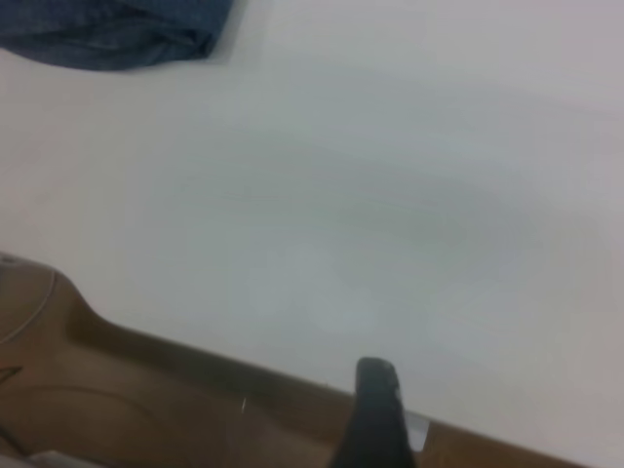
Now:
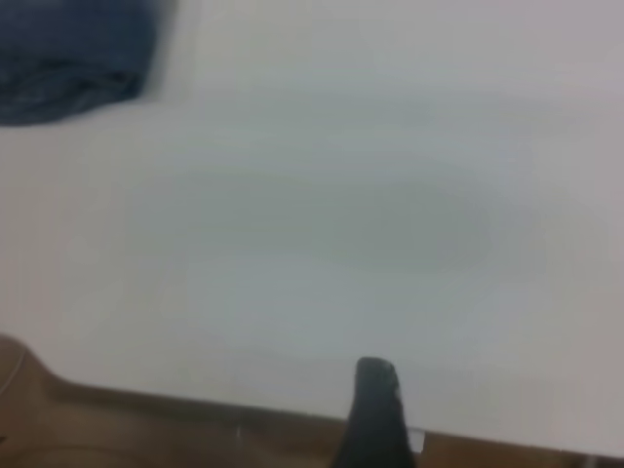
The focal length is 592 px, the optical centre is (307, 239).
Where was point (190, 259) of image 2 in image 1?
[234, 222]
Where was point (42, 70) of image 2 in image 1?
[119, 18]
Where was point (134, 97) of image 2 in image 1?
[203, 58]
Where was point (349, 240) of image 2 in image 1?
[391, 227]
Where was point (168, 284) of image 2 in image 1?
[210, 242]
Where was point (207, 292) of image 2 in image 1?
[246, 256]
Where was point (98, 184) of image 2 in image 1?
[157, 137]
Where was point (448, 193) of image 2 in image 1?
[496, 196]
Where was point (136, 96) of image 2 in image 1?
[205, 56]
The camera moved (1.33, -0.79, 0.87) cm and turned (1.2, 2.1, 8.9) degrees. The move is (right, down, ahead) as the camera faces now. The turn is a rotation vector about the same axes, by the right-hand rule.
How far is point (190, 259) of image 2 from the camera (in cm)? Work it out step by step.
Same point in image 1: (234, 222)
Lens distortion: small
With the camera's turn undone = (234, 222) rotated by (-1.2, -2.1, -8.9) degrees = (211, 248)
Disparity in x = 211 − 190 = 21 px
Pixels from centre = 211 − 307 = -96 px
Depth = (focal length × move right − pixels from centre × move ahead) / disparity = (592 × 1.33 − (-96) × 0.87) / 21 = (787.36 − (-83.52)) / 21 = 870.88 / 21 = 41.5 cm
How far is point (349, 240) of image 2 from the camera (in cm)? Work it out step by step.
Same point in image 1: (391, 227)
Lens distortion: small
With the camera's turn undone = (391, 227) rotated by (-1.2, -2.1, -8.9) degrees = (367, 228)
Disparity in x = 367 − 349 = 18 px
Pixels from centre = 367 − 307 = 60 px
Depth = (focal length × move right − pixels from centre × move ahead) / disparity = (592 × 1.33 − 60 × 0.87) / 18 = (787.36 − 52.2) / 18 = 735.16 / 18 = 40.8 cm
